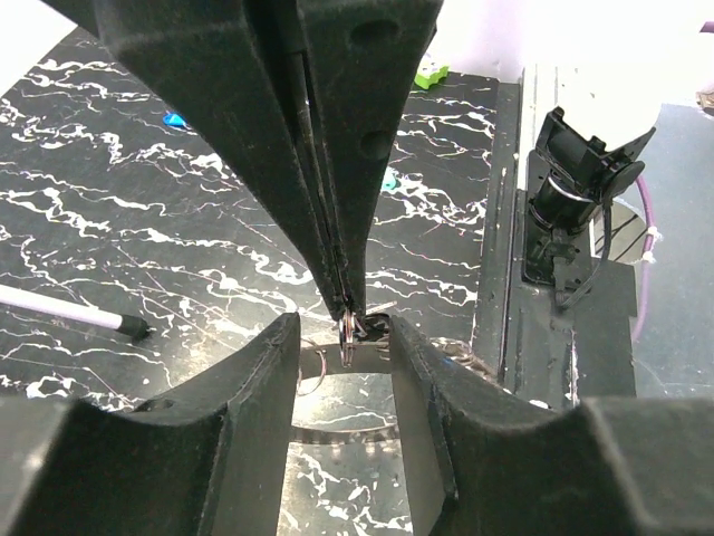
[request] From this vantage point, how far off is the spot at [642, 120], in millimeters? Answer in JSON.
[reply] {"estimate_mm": 349}
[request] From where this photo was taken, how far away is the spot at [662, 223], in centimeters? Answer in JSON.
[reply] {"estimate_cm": 50.0}
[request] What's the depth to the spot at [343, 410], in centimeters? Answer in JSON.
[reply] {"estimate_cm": 39.0}
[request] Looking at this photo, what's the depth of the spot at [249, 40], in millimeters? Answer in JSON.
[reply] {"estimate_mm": 66}
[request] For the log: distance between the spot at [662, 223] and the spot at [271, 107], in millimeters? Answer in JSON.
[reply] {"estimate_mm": 563}
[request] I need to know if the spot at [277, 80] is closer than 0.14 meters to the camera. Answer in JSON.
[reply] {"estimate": true}
